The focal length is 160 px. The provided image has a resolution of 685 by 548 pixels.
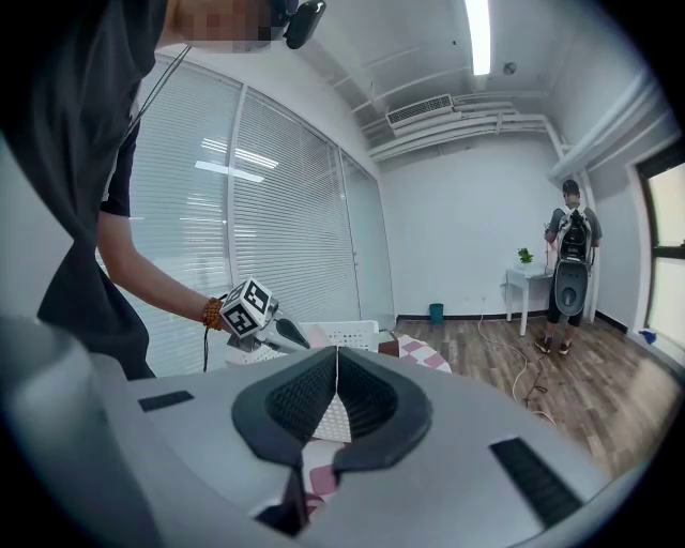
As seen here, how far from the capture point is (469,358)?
1262 mm

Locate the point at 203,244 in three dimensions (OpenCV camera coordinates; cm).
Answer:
(-57.6, -11.0, 55.7)

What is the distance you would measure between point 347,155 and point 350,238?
3.336 ft

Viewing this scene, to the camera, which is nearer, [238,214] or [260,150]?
[238,214]

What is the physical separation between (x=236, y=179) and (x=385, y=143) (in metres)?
2.226

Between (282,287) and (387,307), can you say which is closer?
(282,287)

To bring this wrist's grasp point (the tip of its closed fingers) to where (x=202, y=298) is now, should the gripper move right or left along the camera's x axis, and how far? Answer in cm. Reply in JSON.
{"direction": "left", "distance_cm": 28.7}

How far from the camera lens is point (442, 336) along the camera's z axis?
1802mm

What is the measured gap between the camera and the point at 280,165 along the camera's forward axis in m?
0.908

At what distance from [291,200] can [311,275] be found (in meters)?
0.510

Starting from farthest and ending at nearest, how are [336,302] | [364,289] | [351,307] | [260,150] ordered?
[364,289] > [351,307] > [336,302] > [260,150]

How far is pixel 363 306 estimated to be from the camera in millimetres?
1621

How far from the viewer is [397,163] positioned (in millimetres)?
2305

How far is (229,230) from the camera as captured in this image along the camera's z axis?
648 millimetres

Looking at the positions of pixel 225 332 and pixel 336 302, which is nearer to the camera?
pixel 225 332

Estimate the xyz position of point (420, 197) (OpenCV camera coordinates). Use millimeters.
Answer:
(1209, -1121, 2207)

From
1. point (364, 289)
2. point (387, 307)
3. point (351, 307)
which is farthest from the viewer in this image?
point (387, 307)

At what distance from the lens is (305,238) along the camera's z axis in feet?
3.448

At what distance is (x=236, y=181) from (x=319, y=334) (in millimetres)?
823

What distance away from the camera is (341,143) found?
153.4 centimetres

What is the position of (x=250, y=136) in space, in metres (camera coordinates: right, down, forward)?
(-0.533, -0.798, 0.721)

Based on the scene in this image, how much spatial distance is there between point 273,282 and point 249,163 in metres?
0.679

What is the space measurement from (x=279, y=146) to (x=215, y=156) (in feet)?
1.558

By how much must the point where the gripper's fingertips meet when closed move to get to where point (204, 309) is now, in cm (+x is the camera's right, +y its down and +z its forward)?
(-27.3, 2.8, 16.4)

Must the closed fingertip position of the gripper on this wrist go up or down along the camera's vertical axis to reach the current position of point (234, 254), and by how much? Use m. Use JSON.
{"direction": "up", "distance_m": 0.129}

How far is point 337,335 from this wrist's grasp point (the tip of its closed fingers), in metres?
0.405

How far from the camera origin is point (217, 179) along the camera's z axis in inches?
23.47
